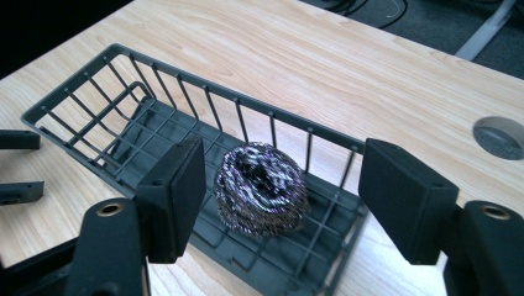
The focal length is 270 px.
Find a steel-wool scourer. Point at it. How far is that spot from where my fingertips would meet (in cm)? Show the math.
Where the fingertips would meet: at (282, 163), depth: about 11.2 cm
Steel-wool scourer: at (262, 185), depth: about 14.2 cm
Forward = object depth - fingertip depth = 14.2 - 11.2 = 3.0 cm
Right of the fingertips: about -0.8 cm
Down from the fingertips: about 1.3 cm
Straight-line distance = sqrt(forward^2 + right^2 + down^2) = sqrt(3.0^2 + (-0.8)^2 + 1.3^2) = 3.4 cm
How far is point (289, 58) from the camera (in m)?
0.337
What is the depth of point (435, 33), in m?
1.213
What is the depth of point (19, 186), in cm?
24.6
